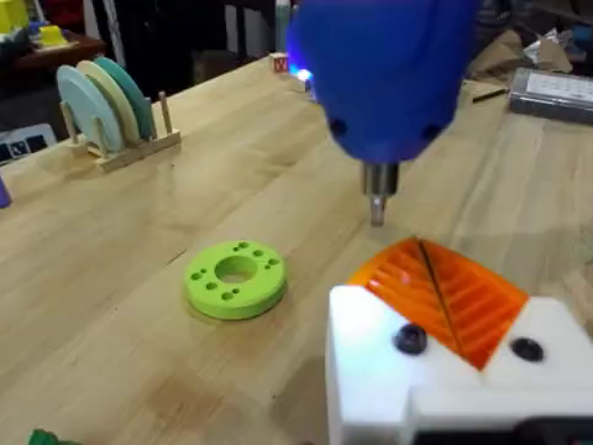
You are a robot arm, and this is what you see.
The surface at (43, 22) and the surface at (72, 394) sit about 158.7 cm from each other.
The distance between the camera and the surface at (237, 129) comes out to 70.0 cm.
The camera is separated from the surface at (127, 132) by 57.9 cm.
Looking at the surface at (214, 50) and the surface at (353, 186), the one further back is the surface at (214, 50).
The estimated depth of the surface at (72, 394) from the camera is 32.2 cm.
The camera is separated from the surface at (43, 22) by 152.6 cm.
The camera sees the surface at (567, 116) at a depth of 73.6 cm.
